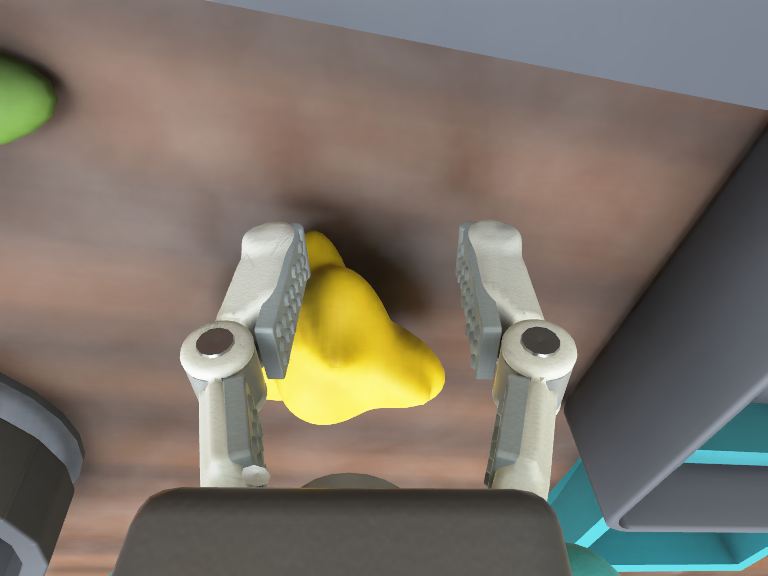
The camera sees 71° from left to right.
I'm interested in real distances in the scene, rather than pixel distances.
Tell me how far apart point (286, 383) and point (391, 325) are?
0.099 ft

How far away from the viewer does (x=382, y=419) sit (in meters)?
0.215

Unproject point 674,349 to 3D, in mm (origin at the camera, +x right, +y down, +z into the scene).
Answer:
(85, 18, 156)

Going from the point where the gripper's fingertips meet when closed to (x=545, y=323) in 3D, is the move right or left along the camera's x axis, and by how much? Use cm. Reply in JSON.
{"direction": "right", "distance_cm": 3.0}

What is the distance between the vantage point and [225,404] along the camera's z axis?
0.087 m

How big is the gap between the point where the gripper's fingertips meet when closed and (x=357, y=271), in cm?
4.1

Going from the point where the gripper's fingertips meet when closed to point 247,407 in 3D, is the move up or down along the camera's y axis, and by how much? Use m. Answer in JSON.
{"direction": "down", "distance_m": 0.022}

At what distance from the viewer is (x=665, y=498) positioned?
195 mm

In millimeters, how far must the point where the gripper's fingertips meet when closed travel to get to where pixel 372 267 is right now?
40

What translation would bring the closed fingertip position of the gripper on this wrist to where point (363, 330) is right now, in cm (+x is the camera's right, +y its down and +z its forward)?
(-0.4, 1.3, 0.8)

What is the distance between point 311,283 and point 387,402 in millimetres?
39

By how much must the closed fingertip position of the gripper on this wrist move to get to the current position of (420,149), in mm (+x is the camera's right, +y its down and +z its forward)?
(10, -32, 14)

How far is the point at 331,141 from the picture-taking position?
131 mm

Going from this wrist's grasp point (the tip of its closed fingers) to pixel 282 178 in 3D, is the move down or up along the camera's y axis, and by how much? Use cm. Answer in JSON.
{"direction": "up", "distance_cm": 2.5}

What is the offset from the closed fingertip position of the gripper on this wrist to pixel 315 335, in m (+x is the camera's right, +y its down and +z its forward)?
(-0.015, 0.014, 0.004)

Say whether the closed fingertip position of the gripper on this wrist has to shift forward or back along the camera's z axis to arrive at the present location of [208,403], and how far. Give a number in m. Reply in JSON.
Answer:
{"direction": "back", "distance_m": 0.033}

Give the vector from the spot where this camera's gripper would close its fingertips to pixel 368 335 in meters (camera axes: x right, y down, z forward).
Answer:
(-0.003, 0.014, 0.009)

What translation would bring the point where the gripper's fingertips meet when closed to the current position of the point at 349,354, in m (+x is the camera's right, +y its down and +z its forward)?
(-0.007, 0.018, 0.003)

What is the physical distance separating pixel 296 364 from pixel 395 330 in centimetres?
2.6

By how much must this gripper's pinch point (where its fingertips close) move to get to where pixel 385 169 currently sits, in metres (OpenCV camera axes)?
(0.001, -0.027, 0.017)
